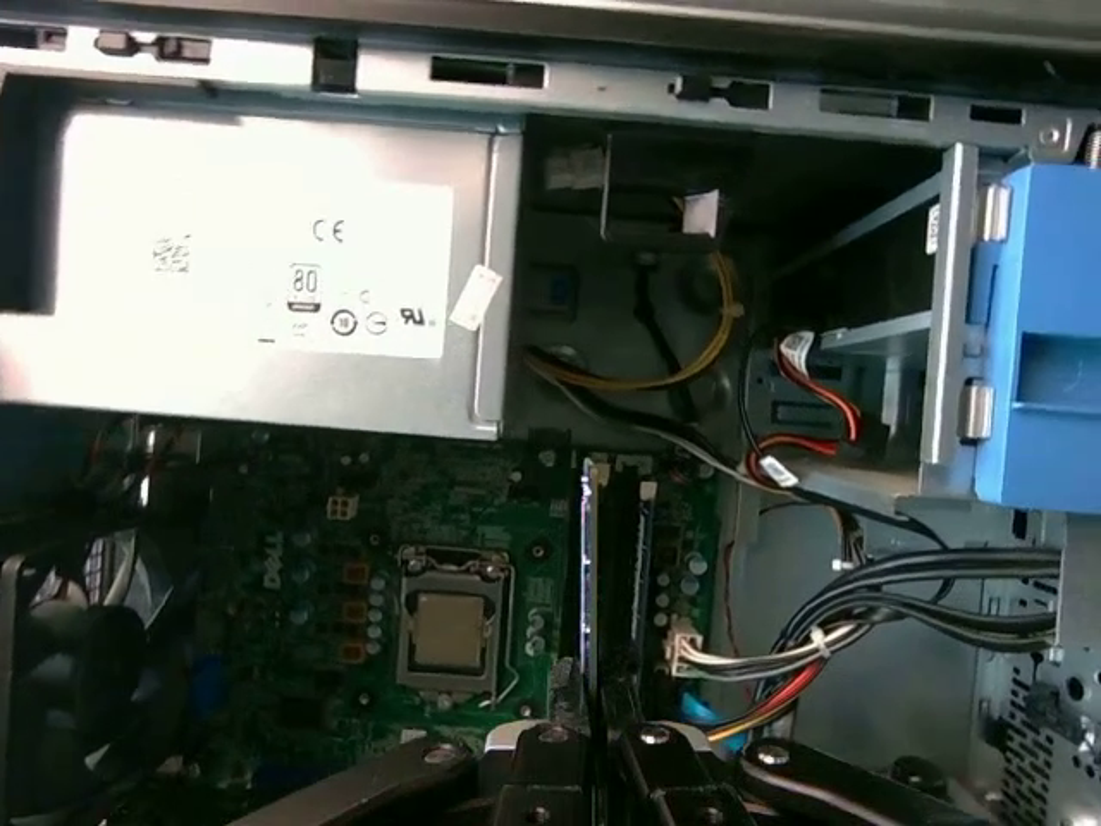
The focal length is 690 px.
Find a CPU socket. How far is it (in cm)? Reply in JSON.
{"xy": [456, 589], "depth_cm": 30.9}
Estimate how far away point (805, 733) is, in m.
0.34
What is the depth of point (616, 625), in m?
0.30
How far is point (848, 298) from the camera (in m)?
0.23
